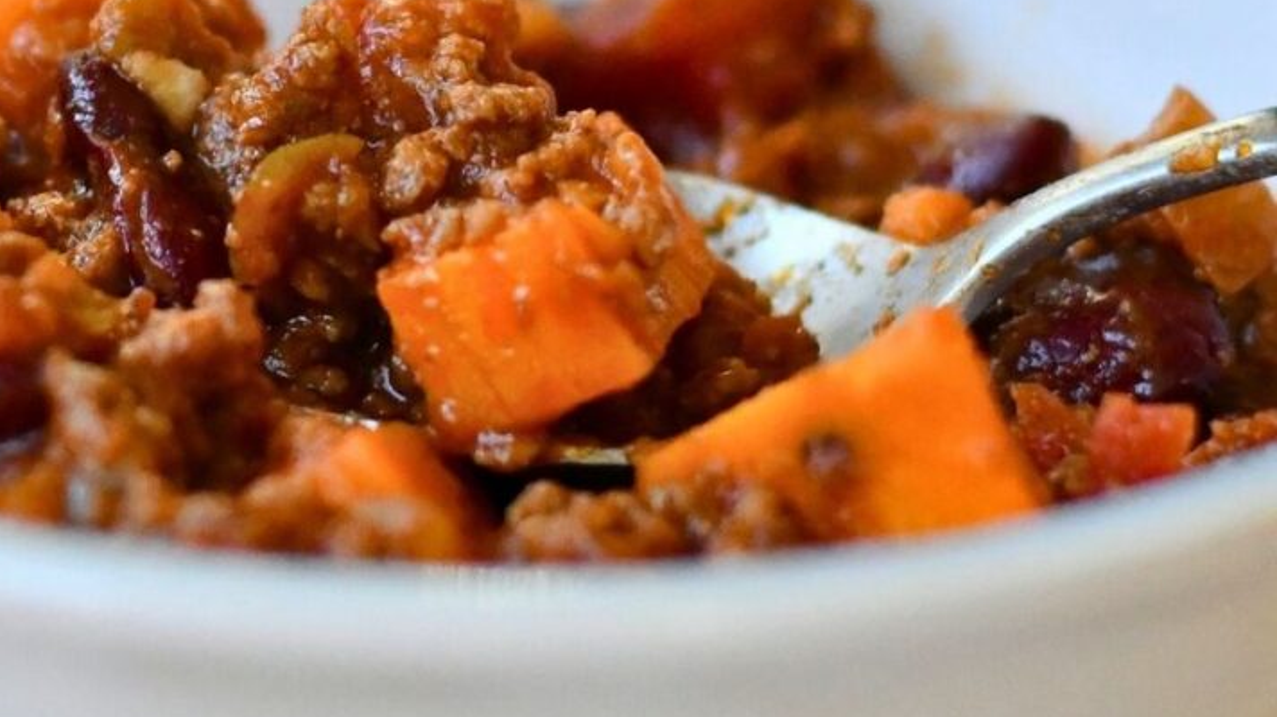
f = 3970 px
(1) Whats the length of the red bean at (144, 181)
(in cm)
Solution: 1.8 centimeters
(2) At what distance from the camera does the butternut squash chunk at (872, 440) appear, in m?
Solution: 0.235 meters
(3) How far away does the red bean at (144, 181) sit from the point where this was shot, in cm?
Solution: 26.3 centimeters
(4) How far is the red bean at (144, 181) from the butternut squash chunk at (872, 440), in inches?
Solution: 2.2 inches
